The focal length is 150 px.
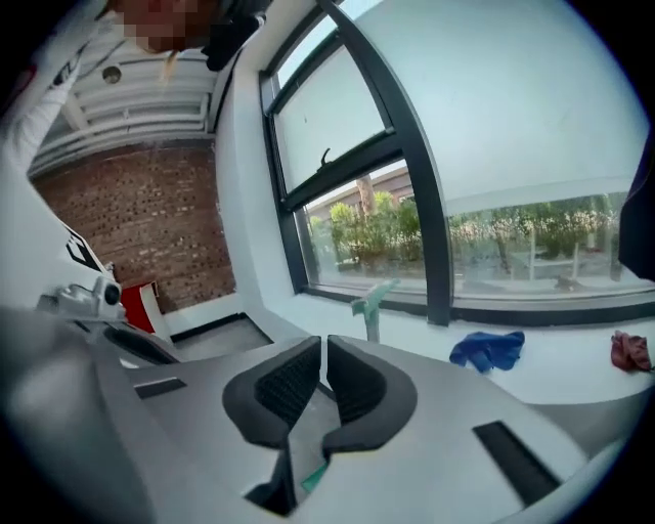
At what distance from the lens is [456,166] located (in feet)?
1.26

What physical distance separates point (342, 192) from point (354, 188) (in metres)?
0.09

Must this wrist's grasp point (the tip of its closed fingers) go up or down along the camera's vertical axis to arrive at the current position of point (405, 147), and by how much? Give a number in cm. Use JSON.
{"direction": "up", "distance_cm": 40.9}

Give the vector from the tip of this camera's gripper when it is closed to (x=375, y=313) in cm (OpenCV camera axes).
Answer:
(7.1, 2.2, 9.4)

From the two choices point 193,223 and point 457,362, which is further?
point 193,223

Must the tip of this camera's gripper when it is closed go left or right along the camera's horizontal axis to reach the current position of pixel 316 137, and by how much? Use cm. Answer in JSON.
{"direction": "left", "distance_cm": 5.6}

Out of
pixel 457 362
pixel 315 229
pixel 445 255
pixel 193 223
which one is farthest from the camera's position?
pixel 193 223

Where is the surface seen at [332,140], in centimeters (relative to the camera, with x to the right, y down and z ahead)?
(2.0, -58.7, 66.7)

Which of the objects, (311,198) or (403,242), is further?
(311,198)

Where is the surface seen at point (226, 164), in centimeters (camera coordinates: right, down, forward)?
(-90.1, -83.7, 111.2)

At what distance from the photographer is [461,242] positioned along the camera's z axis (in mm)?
445

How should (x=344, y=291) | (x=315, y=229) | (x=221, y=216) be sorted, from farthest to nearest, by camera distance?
(x=221, y=216)
(x=315, y=229)
(x=344, y=291)

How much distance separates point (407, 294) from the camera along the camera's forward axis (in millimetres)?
631

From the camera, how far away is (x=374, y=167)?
22.86 inches

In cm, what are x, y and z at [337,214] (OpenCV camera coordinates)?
(5.2, -25.0, 86.2)

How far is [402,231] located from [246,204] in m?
0.94

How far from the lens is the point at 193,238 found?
58.84 inches

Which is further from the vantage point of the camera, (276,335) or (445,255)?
(276,335)

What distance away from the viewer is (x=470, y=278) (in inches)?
17.38

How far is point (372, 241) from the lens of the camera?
0.74m

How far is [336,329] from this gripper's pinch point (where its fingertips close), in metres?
0.55

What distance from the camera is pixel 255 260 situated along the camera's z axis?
96.1 centimetres

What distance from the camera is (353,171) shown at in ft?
2.03

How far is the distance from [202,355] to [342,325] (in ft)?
4.51

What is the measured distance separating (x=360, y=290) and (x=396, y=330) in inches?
13.41

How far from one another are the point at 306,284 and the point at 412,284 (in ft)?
2.53

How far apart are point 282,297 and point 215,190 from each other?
5.615 feet
